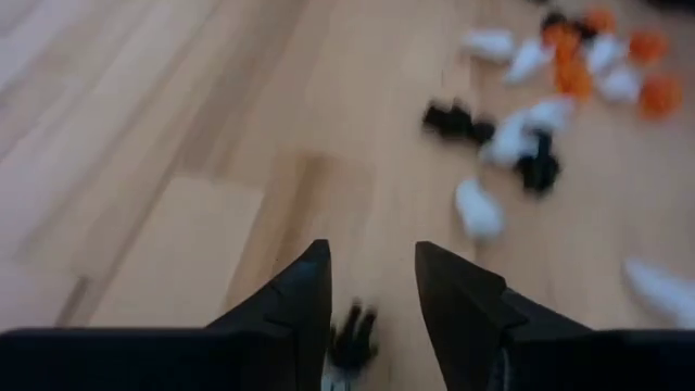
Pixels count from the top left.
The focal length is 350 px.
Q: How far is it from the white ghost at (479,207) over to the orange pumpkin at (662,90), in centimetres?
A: The 3D distance between the white ghost at (479,207) and the orange pumpkin at (662,90) comes to 14.4 cm.
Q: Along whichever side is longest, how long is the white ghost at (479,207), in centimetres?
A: The estimated length of the white ghost at (479,207) is 2.9 cm.
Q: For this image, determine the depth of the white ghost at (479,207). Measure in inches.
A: The z-distance from the camera to the white ghost at (479,207) is 5.9 in.
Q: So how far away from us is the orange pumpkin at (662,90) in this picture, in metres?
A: In camera coordinates, the orange pumpkin at (662,90) has a depth of 0.196 m.
